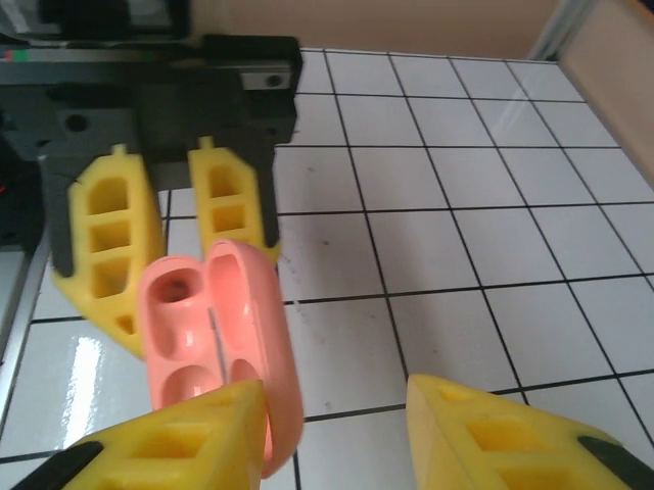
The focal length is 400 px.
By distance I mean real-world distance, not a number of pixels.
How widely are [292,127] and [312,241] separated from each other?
24.5cm

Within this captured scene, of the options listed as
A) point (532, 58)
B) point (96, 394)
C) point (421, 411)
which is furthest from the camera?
point (532, 58)

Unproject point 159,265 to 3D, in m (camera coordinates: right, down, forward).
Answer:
(-0.046, 0.005, 0.112)

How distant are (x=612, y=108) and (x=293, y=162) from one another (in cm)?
52.9

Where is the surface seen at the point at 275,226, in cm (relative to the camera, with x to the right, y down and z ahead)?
(-1.6, -0.7, 13.0)

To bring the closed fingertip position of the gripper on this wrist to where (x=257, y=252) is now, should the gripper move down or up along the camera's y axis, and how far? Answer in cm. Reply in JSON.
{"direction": "up", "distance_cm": 3.4}

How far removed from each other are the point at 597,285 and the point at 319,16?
1.732ft

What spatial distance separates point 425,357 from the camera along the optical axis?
1.153ft

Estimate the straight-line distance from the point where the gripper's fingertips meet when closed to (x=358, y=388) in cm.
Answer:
24.9

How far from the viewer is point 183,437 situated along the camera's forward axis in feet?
0.234

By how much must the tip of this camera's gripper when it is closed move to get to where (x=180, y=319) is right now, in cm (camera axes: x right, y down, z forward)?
(-4.4, -1.5, 2.2)

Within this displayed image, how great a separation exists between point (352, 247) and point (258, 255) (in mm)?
308

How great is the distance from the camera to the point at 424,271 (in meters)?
0.402

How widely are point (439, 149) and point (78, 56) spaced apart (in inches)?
17.75

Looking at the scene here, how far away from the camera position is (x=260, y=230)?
0.420ft

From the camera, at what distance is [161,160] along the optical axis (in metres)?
0.150

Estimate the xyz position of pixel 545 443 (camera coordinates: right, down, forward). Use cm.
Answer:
(3.3, 3.0, 6.1)

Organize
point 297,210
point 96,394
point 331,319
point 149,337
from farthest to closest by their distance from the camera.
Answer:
point 297,210 → point 331,319 → point 96,394 → point 149,337

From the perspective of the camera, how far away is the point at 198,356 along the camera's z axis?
0.364 feet

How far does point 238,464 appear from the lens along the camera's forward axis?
0.224ft

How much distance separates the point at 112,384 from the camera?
30.3 cm

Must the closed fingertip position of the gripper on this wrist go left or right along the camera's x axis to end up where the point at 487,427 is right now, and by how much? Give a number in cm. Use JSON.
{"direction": "right", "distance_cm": 2.6}

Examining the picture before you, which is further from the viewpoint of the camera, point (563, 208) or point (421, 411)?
point (563, 208)

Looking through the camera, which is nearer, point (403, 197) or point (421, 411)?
point (421, 411)

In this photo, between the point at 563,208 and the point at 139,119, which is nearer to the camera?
the point at 139,119

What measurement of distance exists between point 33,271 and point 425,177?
40.6 cm

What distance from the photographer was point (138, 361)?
0.315m
